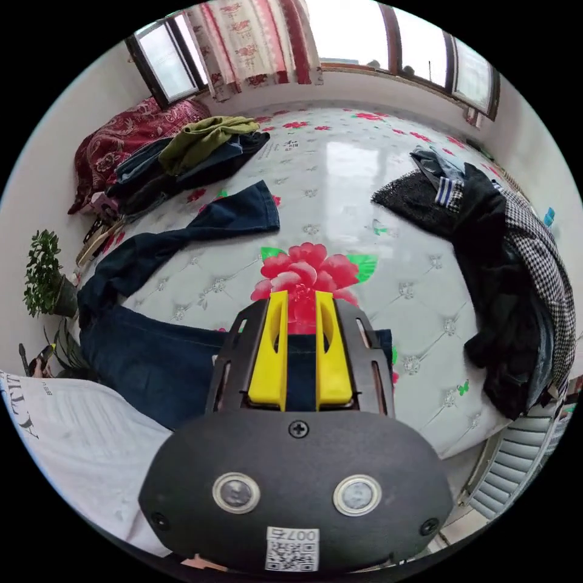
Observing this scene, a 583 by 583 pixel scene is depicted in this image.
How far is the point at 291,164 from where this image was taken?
47.9cm

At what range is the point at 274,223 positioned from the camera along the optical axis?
1.223 ft

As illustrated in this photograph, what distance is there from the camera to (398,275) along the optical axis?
0.294 m

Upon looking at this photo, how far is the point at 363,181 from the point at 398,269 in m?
0.296

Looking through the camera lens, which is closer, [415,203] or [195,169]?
[415,203]

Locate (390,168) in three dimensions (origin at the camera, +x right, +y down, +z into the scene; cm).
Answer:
(33.5, -43.1, 41.7)

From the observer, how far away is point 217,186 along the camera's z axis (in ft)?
1.634

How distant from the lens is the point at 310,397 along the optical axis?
0.237 m

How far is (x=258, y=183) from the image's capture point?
0.428 metres

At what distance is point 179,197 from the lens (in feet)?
1.737

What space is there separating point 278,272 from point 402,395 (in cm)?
32.3

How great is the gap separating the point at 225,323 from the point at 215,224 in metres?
0.267

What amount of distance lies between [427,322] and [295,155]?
66.8cm

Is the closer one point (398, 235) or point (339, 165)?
point (398, 235)

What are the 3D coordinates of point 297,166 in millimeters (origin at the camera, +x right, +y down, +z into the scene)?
(24, -435, 469)

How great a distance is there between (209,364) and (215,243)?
0.287 meters

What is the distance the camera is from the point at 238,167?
51.2cm

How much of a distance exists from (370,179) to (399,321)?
41.6 centimetres

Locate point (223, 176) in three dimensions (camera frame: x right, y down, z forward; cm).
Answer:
(-24.5, -43.8, 50.1)

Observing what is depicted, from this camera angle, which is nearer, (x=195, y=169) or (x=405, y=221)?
(x=405, y=221)

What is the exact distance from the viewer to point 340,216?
36.3 centimetres
